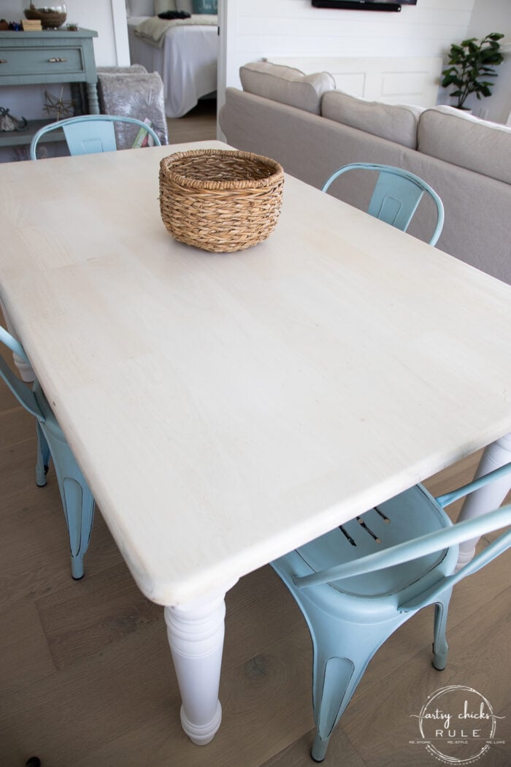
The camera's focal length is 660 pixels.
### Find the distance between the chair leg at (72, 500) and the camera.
184.9 centimeters

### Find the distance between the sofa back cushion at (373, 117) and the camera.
321.7 centimeters

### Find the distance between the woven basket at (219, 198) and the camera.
172.9 centimeters

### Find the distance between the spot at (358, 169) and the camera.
330.0 centimeters

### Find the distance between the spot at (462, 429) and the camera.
137.5 centimeters

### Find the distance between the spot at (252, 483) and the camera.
126.6 centimeters

